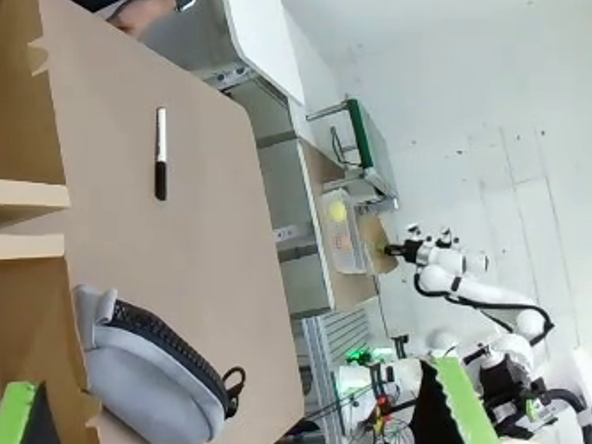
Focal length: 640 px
Question: How far away does the point at [464, 160] sit from the point where this was shot (millimetres)? Roughly is fine. Write numbers in words.
Answer: Three thousand four hundred eighty-five millimetres

Question: Along the viewing direction, how far away is the point at [146, 407] (millimetres)? Roughly is fine. Write numbers in words.
Answer: Five hundred fifty-six millimetres

Question: I need the actual distance from the point at [571, 205] to the point at [464, 160], not the on-screen one. (Unit: millimetres) Roughly is fine. Write numbers in words.
Answer: Six hundred forty-seven millimetres

